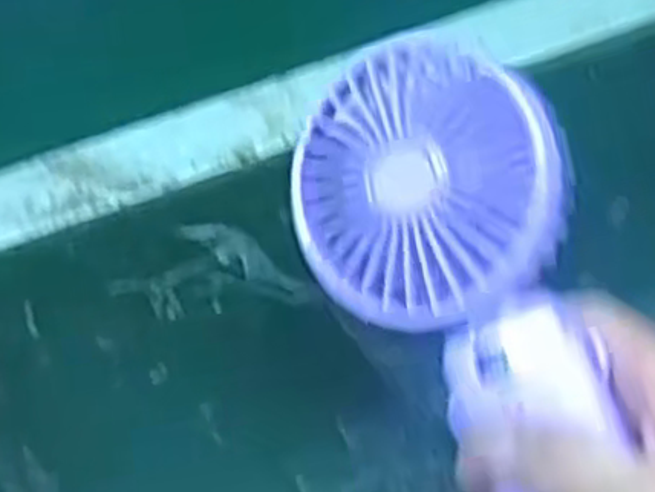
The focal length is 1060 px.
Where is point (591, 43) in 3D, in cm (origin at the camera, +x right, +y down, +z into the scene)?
(13.0, -10.0, 52.0)

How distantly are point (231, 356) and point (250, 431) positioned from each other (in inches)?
1.35

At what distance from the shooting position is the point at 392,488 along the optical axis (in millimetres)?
413

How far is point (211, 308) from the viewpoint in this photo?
0.458 metres

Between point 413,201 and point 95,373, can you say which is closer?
point 413,201

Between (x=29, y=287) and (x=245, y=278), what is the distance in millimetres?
97

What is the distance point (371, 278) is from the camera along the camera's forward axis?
335mm

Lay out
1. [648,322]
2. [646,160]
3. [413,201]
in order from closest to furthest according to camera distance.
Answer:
1. [413,201]
2. [648,322]
3. [646,160]

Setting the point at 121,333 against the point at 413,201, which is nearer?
the point at 413,201

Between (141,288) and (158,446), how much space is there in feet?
0.243

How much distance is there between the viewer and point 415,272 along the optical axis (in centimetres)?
32.5

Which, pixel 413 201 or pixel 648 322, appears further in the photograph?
pixel 648 322

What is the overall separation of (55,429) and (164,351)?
2.11 inches

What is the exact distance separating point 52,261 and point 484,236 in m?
0.234

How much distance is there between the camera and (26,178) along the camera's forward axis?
1.622 ft

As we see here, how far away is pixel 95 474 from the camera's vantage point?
1.385ft

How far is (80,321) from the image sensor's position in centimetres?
45.9

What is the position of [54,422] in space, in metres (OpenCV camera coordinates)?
(-0.112, 0.071, 0.434)

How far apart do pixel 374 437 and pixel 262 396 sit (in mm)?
48

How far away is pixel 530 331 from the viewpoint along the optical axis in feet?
1.050

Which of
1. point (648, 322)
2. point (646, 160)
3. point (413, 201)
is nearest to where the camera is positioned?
point (413, 201)

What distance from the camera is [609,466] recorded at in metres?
0.282

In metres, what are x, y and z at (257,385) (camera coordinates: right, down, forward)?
(-0.029, 0.056, 0.437)
